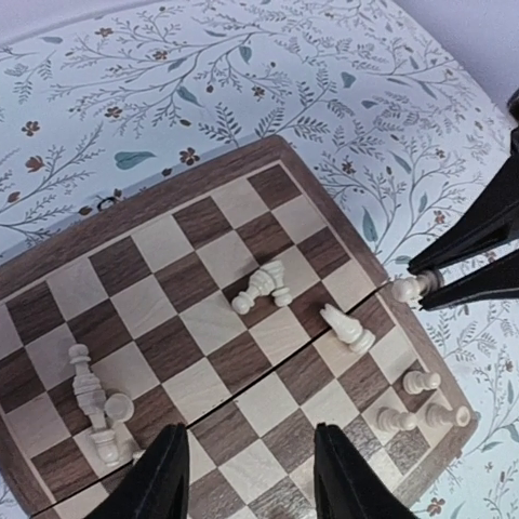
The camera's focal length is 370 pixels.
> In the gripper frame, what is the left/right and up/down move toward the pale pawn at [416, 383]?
4.3 inches to the right and 3.3 inches down.
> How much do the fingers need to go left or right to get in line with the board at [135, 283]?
2.8 inches to the left.
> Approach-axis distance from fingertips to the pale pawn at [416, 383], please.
~3.9 inches.
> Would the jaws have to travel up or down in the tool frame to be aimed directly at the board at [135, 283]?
Down.
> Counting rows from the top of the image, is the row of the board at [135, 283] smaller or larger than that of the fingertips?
Smaller.
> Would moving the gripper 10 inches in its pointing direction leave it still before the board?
No.
